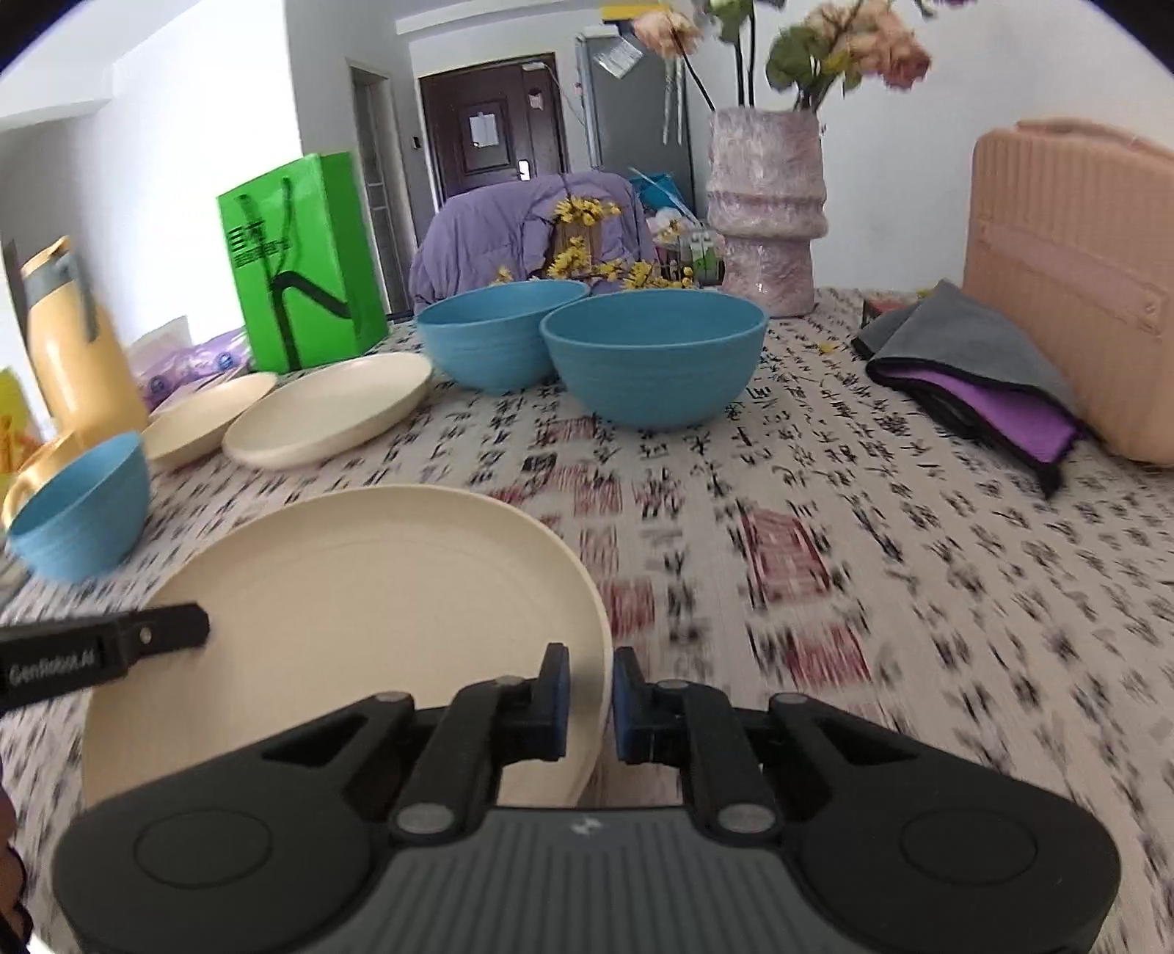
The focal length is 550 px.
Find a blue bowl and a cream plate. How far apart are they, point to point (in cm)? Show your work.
Blue bowl: pixel (662, 359), depth ≈ 29.2 cm
Cream plate: pixel (344, 597), depth ≈ 20.3 cm
Gap in the image plane ≈ 18.5 cm
Depth gap = 29.2 - 20.3 = 8.9 cm
Total distance = sqrt(gap in the image plane^2 + depth gap^2) = sqrt(18.5^2 + 8.9^2) = 20.5 cm
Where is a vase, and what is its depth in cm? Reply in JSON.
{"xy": [768, 194], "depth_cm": 47.4}
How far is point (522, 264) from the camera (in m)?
1.167
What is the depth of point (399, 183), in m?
3.490
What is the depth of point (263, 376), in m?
0.542
